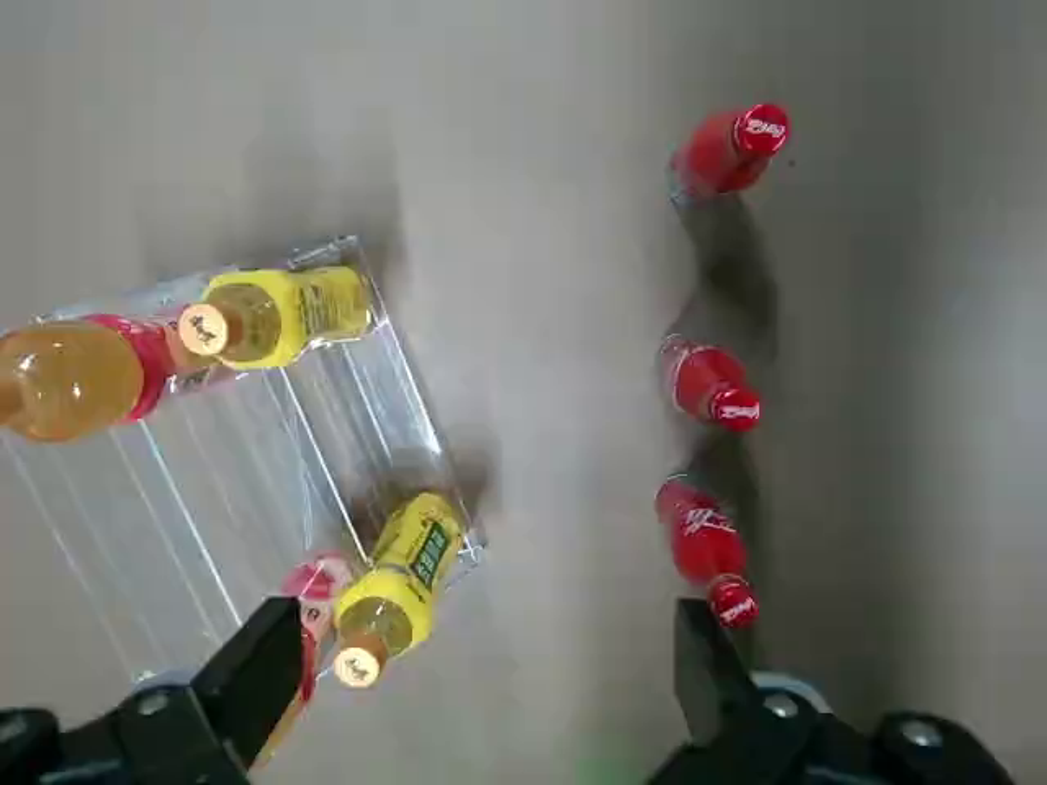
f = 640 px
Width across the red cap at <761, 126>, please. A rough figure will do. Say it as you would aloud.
three centimetres
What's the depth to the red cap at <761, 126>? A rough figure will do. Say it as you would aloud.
thirty-four centimetres
